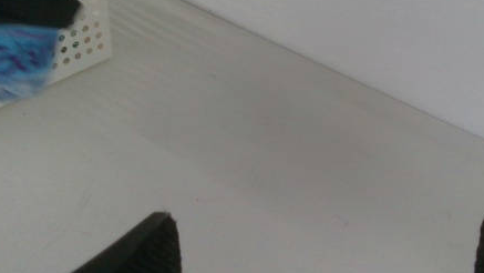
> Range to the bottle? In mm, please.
289 mm
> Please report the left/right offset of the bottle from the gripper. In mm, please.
182 mm left
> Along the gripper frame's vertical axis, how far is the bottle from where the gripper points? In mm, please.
3 mm up
